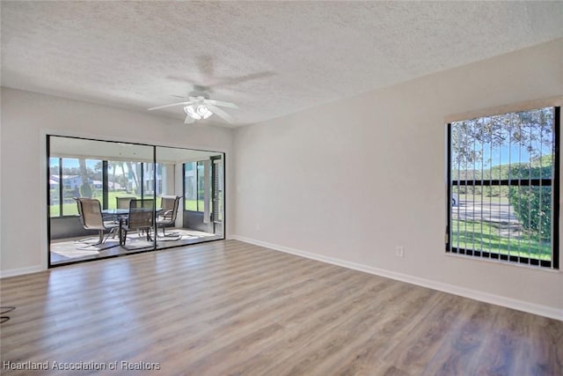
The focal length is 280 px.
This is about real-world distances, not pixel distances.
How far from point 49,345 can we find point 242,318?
1484mm

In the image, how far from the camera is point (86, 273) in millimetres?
3852

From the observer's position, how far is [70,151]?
14.8 ft

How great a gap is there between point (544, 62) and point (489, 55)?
46 cm

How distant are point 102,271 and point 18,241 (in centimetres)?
119

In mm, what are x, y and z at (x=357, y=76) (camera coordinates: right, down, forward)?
(937, -1375, 3387)

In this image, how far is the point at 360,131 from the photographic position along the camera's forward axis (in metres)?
4.03

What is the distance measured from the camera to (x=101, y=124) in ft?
14.8

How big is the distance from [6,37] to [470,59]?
4497 millimetres

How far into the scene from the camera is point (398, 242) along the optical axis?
3.64 m

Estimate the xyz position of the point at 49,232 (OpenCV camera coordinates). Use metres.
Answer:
(-3.46, 0.66, 4.11)

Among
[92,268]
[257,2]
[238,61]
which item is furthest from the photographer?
[92,268]

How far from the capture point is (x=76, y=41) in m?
2.55

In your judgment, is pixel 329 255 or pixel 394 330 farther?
pixel 329 255

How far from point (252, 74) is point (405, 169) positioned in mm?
2265

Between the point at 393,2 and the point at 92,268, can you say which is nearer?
the point at 393,2

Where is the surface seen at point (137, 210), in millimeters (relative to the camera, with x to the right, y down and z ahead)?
(-2924, 447, 5594)

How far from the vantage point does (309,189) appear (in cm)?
478

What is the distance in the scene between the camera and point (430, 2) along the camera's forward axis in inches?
80.6

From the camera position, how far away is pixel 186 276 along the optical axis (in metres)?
3.71

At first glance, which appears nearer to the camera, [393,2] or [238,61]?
[393,2]

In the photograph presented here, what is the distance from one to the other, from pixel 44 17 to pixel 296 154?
3.62m

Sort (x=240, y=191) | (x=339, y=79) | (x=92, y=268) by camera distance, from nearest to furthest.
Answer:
1. (x=339, y=79)
2. (x=92, y=268)
3. (x=240, y=191)
